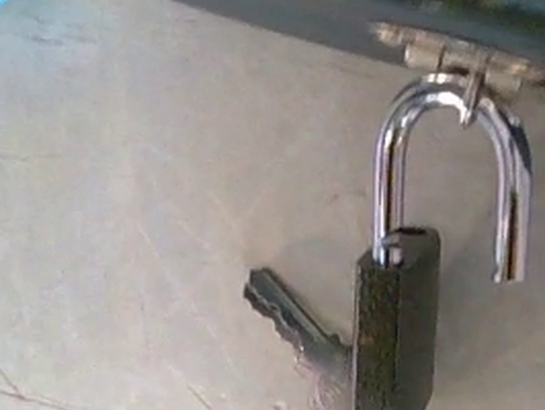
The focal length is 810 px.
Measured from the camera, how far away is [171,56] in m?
0.176

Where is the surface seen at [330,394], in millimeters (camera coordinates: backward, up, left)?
(-165, -39, -12)

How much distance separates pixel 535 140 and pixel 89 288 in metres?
0.101

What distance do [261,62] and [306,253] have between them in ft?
0.133

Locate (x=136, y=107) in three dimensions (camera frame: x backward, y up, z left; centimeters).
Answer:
(-18.0, 2.1, 2.9)

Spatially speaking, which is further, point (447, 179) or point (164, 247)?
point (164, 247)

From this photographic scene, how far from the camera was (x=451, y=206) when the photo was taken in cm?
15.5

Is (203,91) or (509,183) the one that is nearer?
(509,183)

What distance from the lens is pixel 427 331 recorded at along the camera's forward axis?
0.422 ft

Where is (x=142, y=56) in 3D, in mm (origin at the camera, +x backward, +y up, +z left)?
(-179, 32, 28)

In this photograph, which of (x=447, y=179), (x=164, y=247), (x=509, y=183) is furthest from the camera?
(x=164, y=247)

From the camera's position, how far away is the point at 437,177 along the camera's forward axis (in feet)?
0.511

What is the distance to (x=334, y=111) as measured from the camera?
0.536 ft

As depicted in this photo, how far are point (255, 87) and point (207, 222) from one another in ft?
0.099

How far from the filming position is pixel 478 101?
0.363 ft

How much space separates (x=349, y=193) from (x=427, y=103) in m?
0.049

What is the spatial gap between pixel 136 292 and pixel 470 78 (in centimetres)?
9.8

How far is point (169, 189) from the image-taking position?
0.581 feet

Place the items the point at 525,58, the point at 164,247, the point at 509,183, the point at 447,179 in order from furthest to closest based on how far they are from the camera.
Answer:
the point at 164,247
the point at 447,179
the point at 509,183
the point at 525,58

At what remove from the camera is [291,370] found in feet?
0.550

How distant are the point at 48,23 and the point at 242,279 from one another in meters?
0.073

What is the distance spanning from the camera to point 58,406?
188 mm

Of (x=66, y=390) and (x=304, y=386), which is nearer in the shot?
(x=304, y=386)
